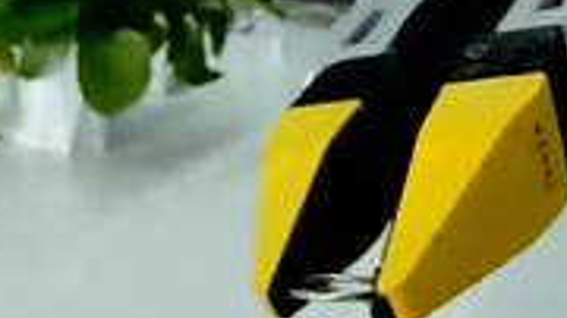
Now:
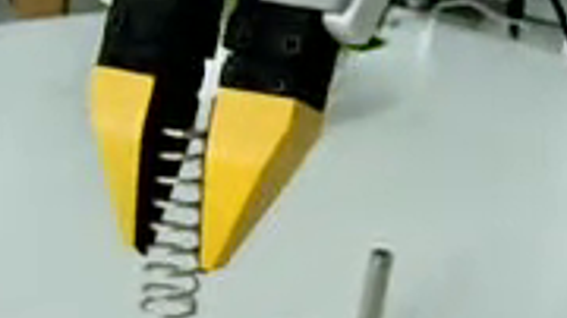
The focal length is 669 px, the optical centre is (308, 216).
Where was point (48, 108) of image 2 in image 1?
out of view
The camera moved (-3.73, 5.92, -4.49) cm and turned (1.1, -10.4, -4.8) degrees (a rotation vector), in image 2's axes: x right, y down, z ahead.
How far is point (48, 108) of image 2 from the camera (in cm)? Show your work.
Match in image 1: out of view, so can't triangulate
Depth ≈ 66.8 cm
